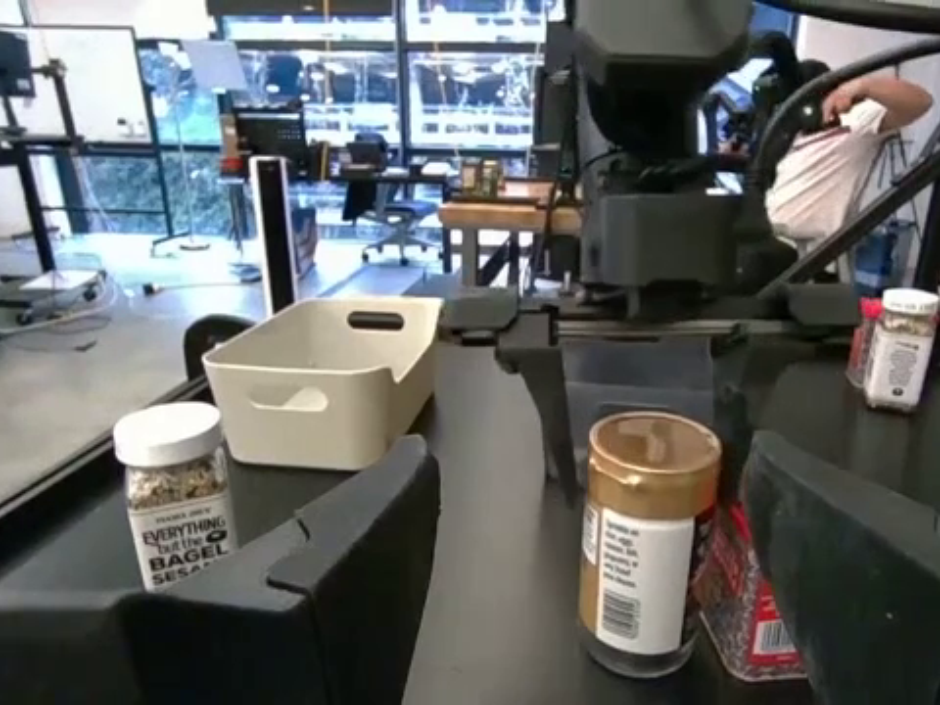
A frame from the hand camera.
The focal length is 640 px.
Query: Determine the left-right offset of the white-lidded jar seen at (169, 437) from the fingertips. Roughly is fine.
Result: That's 20cm left.
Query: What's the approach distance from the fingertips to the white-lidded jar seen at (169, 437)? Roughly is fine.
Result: 20cm ahead.
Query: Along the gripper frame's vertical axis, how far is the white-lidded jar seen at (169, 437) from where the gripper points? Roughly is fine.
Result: It's 10cm down.
